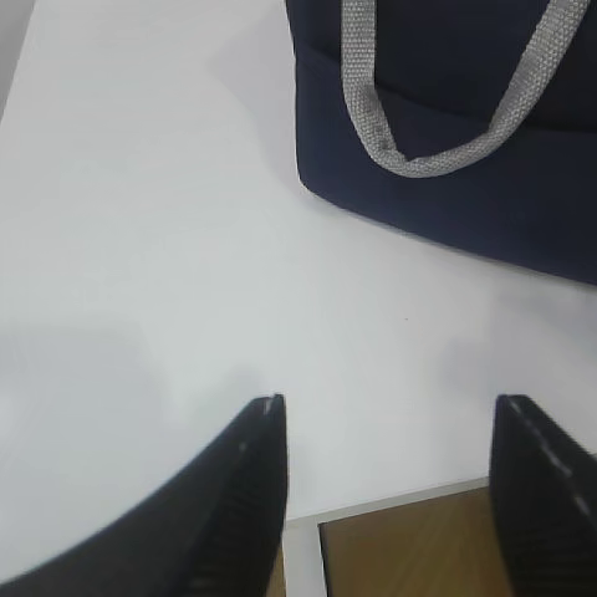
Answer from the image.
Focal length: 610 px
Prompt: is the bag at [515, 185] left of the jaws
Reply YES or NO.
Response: NO

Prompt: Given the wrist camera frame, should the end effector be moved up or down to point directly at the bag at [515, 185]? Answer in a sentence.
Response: As shown by the wrist cam, the gripper reaches the bag at [515, 185] in aim by moving up.

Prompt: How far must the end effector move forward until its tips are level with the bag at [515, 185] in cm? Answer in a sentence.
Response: Along where the gripper points, the separation between its tips and the bag at [515, 185] is 19.2 centimetres.

